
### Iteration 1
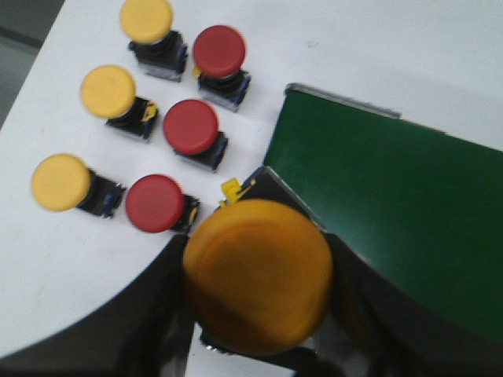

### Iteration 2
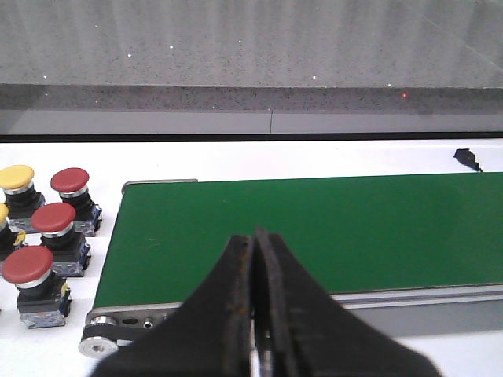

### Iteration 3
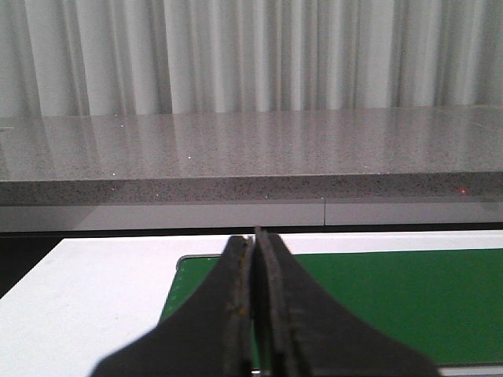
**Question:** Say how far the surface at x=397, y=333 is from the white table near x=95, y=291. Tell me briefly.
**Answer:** About 35.7 cm, straight-line.

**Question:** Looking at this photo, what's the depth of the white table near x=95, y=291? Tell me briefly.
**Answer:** Depth: 48.1 cm.

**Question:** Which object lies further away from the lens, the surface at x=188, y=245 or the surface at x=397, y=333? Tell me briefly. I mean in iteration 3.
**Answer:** The surface at x=188, y=245.

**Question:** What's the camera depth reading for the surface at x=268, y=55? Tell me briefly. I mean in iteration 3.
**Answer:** Close to 111.6 cm.

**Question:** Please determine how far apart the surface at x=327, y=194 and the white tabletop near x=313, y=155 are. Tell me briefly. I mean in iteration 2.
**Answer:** roughly 18.6 cm

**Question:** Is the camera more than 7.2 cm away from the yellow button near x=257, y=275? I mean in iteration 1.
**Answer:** yes

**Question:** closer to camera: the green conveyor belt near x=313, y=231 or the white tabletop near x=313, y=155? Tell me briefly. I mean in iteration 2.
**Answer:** Pretty sure it's the green conveyor belt.

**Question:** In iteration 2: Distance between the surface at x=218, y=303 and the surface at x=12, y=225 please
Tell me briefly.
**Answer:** Roughly 44.5 cm.

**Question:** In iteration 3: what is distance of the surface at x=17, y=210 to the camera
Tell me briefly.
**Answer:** I'd estimate 62.5 cm.

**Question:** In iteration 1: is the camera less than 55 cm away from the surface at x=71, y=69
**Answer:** yes

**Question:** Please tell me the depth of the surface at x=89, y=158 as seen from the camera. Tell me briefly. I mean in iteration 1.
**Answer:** Around 33.6 cm.

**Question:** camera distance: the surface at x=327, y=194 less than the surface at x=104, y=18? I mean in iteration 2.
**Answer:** yes

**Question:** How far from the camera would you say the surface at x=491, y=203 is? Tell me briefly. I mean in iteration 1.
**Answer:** Depth: 25.4 cm.

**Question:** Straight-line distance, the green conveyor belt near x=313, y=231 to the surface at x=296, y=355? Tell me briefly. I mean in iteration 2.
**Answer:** Estimated: 31.0 cm.

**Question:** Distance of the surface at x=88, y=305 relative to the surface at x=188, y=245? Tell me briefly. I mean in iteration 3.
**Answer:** I get 16.8 cm.

